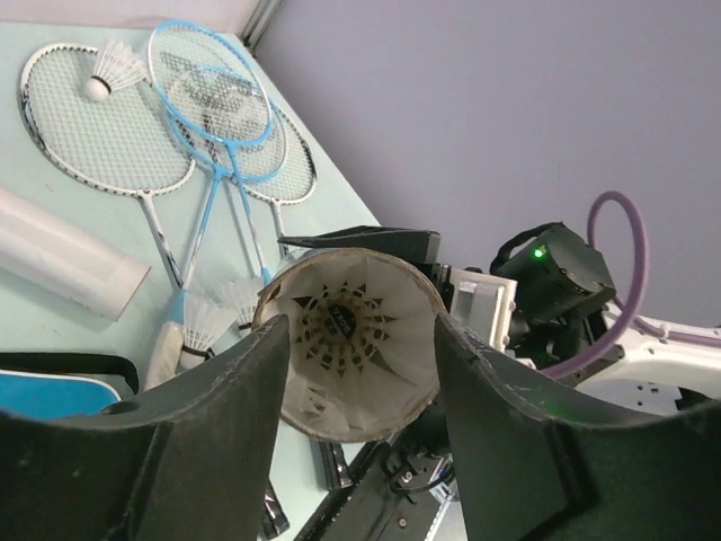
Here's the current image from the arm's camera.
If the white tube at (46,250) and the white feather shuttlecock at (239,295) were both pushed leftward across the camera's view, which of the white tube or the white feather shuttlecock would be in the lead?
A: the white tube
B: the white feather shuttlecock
A: the white tube
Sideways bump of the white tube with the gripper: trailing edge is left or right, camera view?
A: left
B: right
B: right
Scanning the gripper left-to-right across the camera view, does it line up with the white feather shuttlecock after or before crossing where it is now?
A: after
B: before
B: before
